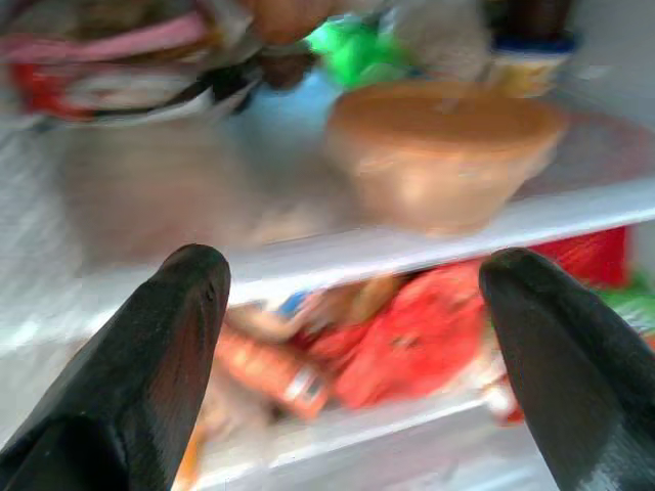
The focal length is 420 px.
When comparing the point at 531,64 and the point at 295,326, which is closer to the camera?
the point at 295,326

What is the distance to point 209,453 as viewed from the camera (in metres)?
0.345

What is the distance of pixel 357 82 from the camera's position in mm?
432

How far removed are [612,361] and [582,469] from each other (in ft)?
0.061

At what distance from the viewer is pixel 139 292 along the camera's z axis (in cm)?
7.4

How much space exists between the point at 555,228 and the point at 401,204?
10.3 centimetres

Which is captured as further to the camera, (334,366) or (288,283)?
(334,366)

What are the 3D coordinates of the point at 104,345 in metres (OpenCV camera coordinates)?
(-0.034, 0.015, 0.062)

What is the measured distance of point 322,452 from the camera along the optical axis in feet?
1.198

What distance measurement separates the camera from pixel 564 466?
0.070 metres

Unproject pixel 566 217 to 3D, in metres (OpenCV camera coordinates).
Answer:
(0.150, -0.018, 0.265)

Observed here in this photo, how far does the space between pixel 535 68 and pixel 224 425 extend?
471 millimetres

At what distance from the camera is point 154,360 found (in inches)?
2.38

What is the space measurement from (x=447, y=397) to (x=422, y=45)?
0.331 meters

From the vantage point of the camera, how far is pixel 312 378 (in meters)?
0.376

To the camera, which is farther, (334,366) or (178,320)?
(334,366)

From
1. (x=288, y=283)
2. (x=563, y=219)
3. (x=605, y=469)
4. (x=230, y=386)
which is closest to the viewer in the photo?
(x=605, y=469)

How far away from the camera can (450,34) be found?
0.392m

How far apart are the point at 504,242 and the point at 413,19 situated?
27.0 cm

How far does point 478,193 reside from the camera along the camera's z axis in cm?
20.7

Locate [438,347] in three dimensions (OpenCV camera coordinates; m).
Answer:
(0.093, 0.088, 0.362)

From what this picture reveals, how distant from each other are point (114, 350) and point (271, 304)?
305 millimetres

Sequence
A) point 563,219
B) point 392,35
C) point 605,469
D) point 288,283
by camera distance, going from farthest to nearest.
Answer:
point 392,35 > point 563,219 > point 288,283 > point 605,469
